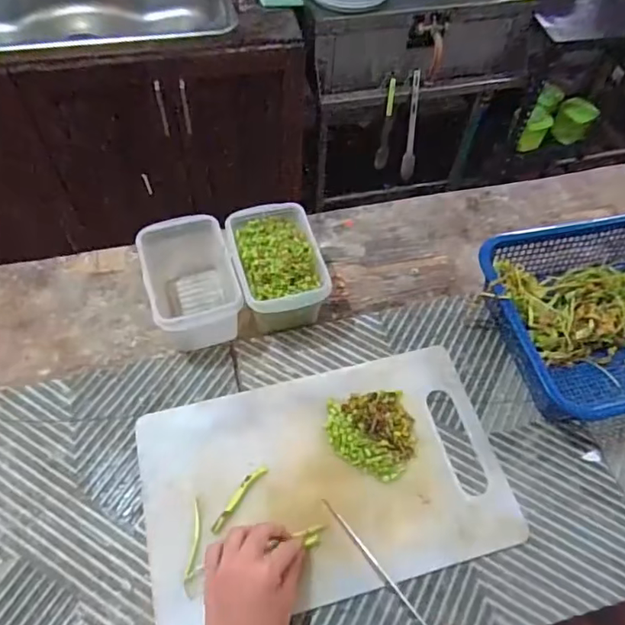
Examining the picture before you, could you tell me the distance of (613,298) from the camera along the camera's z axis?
0.689m

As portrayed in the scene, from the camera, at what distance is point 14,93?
1.266m

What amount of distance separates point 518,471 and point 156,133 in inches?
46.32

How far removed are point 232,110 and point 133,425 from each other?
94.9 centimetres

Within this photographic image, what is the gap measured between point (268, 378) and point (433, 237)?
1.108 ft

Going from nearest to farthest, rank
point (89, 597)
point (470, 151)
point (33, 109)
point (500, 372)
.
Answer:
point (89, 597)
point (500, 372)
point (33, 109)
point (470, 151)

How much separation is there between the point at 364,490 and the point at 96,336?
15.66 inches

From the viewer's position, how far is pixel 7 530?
565 mm

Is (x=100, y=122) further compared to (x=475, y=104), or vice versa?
(x=475, y=104)

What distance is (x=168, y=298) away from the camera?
2.443 feet

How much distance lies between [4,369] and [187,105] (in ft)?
2.855

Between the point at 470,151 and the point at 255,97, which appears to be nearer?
the point at 255,97

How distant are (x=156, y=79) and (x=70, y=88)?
0.685 feet

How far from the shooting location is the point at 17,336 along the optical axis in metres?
0.699

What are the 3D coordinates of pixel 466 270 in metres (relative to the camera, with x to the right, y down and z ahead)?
(0.223, -0.060, 0.766)

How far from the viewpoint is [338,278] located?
759mm

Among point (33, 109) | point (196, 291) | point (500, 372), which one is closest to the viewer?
point (500, 372)

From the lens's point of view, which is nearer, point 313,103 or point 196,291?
point 196,291

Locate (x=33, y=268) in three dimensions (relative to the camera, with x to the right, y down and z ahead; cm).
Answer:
(-39.4, -6.2, 75.5)

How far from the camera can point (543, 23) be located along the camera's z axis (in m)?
1.339

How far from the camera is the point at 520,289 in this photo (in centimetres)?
71.4

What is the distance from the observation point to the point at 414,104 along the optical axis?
139.9 cm

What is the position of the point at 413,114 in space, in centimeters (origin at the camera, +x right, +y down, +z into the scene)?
(26.4, -52.0, 139.8)
